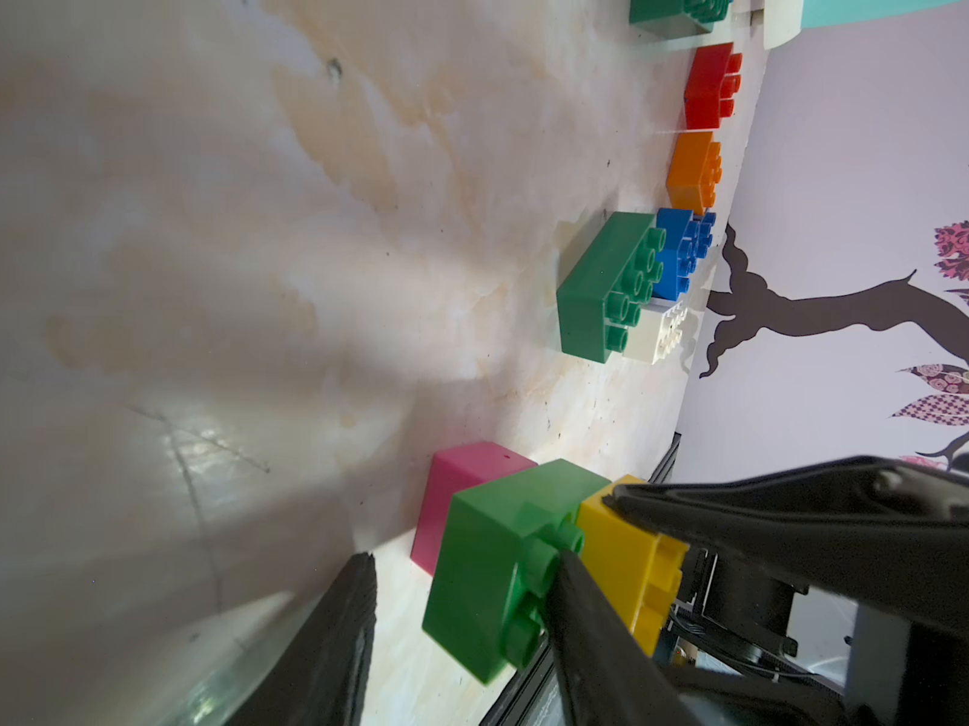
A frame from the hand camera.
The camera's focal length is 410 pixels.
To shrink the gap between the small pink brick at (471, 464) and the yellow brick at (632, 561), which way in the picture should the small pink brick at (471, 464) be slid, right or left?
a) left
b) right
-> b)
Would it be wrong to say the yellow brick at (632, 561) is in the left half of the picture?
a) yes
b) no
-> a)
